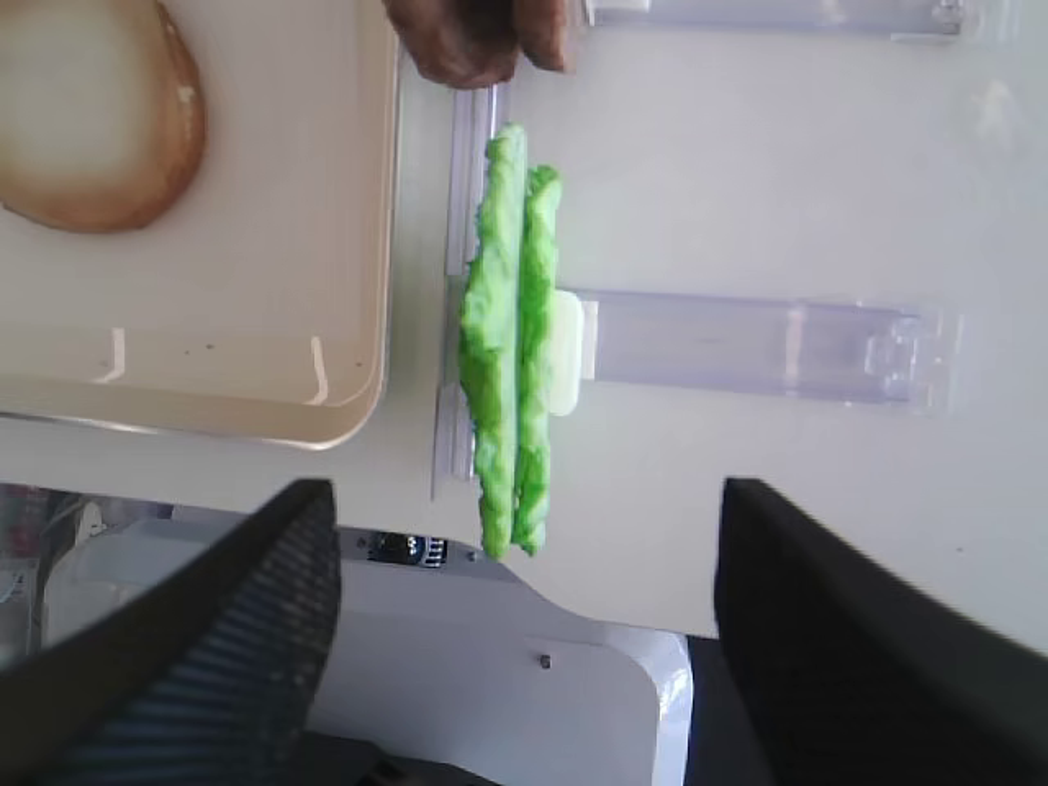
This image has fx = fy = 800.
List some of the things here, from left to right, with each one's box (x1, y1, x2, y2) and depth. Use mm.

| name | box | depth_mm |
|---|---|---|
| beige tray | [0, 0, 396, 447] | 311 |
| brown bread bun | [0, 0, 206, 233] | 293 |
| clear plastic rail | [576, 291, 955, 411] | 285 |

